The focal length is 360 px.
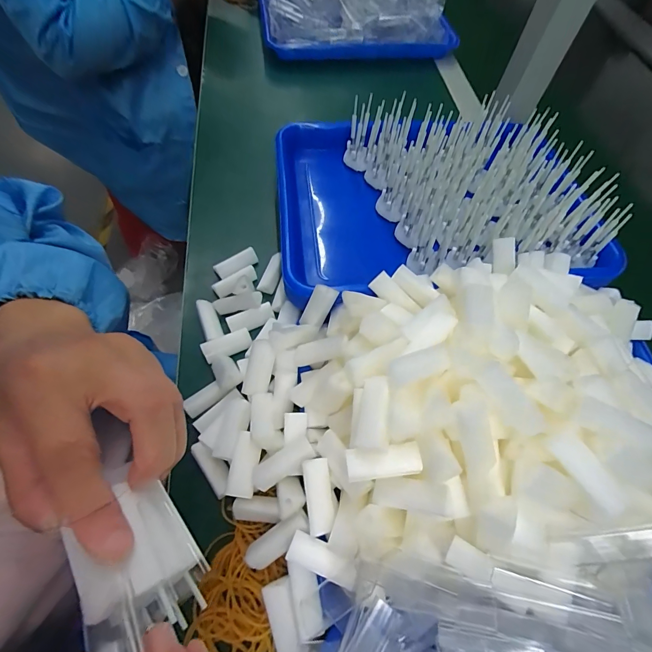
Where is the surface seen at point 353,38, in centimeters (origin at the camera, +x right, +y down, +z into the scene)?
(4.6, -48.6, 61.0)

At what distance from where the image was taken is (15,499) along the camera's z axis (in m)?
0.16

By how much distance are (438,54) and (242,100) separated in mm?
358

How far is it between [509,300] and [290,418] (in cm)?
18.3

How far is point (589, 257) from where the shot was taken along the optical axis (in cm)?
35.9

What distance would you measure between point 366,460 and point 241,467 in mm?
100

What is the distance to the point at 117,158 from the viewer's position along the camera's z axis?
2.926ft

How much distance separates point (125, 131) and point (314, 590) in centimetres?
97.2

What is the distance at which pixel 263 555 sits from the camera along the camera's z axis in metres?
0.24

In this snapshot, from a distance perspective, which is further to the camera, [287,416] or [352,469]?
[287,416]

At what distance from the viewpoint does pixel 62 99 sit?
0.80 m

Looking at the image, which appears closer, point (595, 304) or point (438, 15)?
point (595, 304)

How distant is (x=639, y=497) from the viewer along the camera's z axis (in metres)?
0.22

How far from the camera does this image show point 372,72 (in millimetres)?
600

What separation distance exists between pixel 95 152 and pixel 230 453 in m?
0.95

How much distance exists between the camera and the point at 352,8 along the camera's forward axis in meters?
0.62

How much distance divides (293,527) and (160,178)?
0.94 metres

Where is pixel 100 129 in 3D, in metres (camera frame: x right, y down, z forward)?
(-0.525, -0.456, 0.838)

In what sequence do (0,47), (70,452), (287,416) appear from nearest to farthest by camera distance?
(70,452)
(287,416)
(0,47)

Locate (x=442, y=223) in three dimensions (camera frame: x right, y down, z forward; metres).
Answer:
(0.120, -0.105, 0.372)

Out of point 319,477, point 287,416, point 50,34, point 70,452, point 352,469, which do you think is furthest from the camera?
point 50,34

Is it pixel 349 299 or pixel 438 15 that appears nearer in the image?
pixel 349 299

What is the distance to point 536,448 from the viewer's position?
211 millimetres
